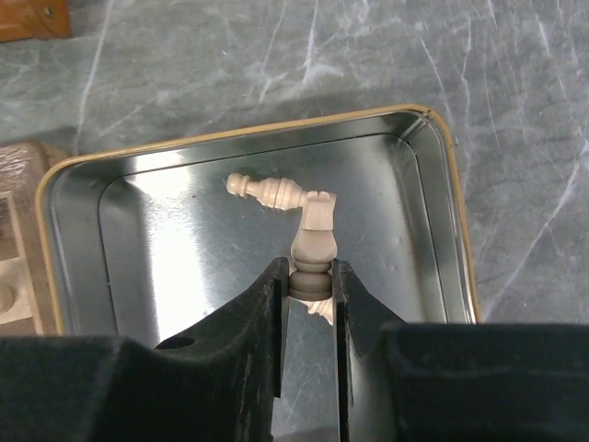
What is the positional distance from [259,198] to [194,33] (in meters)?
0.106

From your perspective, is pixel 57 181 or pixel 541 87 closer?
pixel 57 181

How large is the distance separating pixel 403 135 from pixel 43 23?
194 mm

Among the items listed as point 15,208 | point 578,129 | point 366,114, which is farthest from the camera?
point 578,129

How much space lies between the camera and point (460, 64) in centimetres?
23.2

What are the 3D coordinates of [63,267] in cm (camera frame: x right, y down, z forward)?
(-10.0, 2.0, 18.2)

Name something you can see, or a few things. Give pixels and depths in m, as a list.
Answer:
- yellow tray [236, 137]: 0.184 m
- cream rook [316, 226]: 0.147 m

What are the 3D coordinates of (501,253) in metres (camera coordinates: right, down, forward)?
(0.123, 0.019, 0.228)

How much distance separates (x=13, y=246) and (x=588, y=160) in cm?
32.3

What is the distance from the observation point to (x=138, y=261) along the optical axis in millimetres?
227

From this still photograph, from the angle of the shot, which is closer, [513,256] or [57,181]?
[57,181]

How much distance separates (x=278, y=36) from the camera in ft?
0.770

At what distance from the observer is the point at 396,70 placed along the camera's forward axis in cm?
23.3

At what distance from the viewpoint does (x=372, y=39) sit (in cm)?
23.4

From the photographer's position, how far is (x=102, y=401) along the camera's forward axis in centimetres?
3.8

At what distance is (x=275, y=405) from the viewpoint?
22.4 centimetres

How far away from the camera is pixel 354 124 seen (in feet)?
0.635

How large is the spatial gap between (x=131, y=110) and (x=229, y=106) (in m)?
0.056
